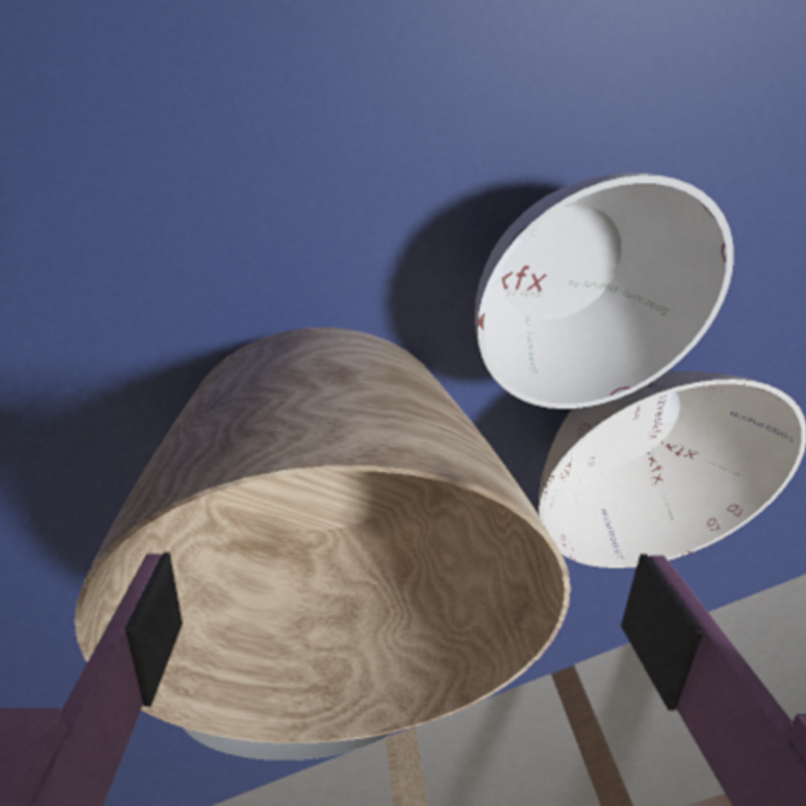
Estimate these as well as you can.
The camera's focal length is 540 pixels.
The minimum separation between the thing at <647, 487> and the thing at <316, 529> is 2.5 cm.
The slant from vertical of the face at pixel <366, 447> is 5°.
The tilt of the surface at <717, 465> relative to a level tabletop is 57°.
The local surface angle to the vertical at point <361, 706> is 5°.
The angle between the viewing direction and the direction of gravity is 38°.
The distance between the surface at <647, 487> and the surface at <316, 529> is 21.2 cm.
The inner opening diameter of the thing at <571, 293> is 9.7 cm.
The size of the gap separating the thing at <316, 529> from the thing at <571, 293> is 2.1 cm.
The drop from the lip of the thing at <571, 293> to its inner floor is 4.3 cm.
